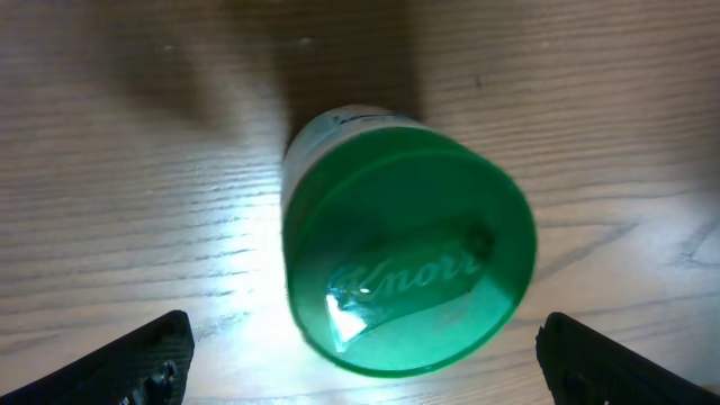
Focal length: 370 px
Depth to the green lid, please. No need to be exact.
About 0.08 m

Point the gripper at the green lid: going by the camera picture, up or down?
Up

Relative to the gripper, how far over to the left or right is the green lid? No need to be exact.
0.01 m right

